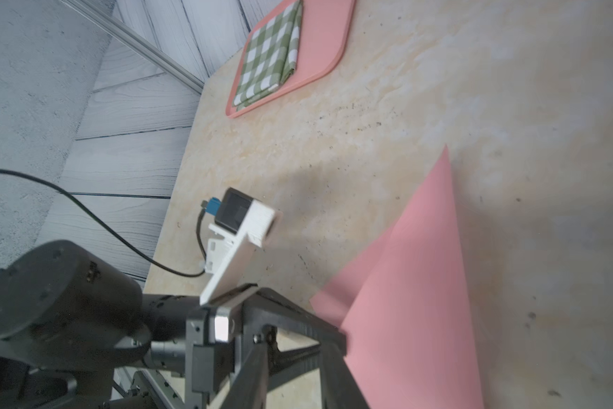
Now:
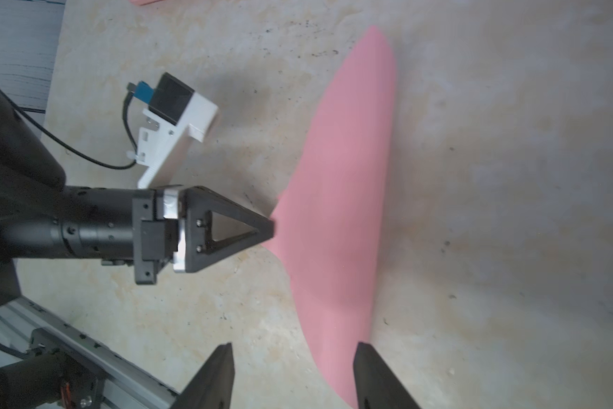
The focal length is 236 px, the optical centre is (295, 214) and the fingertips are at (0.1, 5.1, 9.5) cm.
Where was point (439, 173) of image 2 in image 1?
[507, 229]
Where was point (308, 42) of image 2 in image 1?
[354, 120]
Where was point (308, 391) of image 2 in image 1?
out of view
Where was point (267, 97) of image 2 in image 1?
[320, 169]
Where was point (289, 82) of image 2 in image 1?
[338, 154]
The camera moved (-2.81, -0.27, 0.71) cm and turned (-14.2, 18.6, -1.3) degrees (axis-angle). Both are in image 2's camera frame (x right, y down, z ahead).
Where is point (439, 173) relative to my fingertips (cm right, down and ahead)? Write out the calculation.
In image 1: (507, 229)
Lens distortion: small
Without the rotation = (507, 229) rotated by (14.2, -18.6, 1.3) degrees = (399, 176)
Disparity in x = 399 − 439 = -40 px
Pixels from centre = 399 − 295 = 104 px
Depth = (focal length × move right − pixels from centre × move ahead) ÷ disparity = (236 × (-2.81) − 104 × 0.71) ÷ (-40) = (-663.16 − 73.84) ÷ (-40) = -737 ÷ (-40) = 18.4 cm
Right of the camera ≈ 11.2 cm
Down from the camera ≈ -3.0 cm
From the fingertips = (right, down, depth) − fingertips = (11.2, -3.0, 18.4) − (0.1, 5.1, 9.5) = (11.1, -8.1, 8.9) cm
Between the fingers? no
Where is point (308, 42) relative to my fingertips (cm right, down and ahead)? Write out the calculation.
In image 1: (354, 120)
Lens distortion: small
Without the rotation = (354, 120) rotated by (14.2, -18.6, 1.3) degrees = (282, 48)
Disparity in x = 282 − 308 = -26 px
Pixels from centre = 282 − 295 = -13 px
Depth = (focal length × move right − pixels from centre × move ahead) ÷ disparity = (236 × (-2.81) − (-13) × 0.71) ÷ (-26) = (-663.16 − (-9.23)) ÷ (-26) = -653.93 ÷ (-26) = 25.2 cm
Right of the camera ≈ 1.4 cm
Down from the camera ≈ -17.2 cm
From the fingertips = (right, down, depth) − fingertips = (1.4, -17.2, 25.2) − (0.1, 5.1, 9.5) = (1.3, -22.3, 15.7) cm
Between the fingers? no
